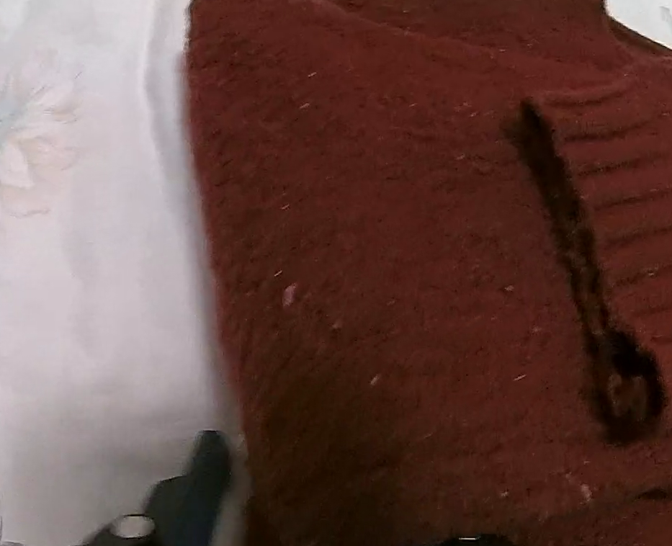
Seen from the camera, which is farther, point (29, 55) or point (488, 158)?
point (29, 55)

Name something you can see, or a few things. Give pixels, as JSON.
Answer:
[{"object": "sweater", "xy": [434, 274]}]

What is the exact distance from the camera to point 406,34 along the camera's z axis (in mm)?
141

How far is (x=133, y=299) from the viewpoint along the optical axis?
0.378ft

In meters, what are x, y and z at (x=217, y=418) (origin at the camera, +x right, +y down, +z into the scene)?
(-0.030, 0.036, 0.105)

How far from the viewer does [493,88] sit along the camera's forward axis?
0.446ft

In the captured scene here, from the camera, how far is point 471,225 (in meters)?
0.113

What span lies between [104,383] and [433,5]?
182 mm

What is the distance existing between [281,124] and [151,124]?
0.055 m

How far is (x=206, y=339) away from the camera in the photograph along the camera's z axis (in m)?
0.113

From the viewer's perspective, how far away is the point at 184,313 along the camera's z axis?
0.377 feet

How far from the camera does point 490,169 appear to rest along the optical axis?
121 mm

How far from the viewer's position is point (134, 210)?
0.412 feet

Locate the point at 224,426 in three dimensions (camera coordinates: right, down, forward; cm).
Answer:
(-2.8, 3.8, 10.4)

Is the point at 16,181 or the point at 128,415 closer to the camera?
the point at 128,415

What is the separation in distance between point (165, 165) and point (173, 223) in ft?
0.074

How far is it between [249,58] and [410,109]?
0.050m

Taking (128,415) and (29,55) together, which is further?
(29,55)
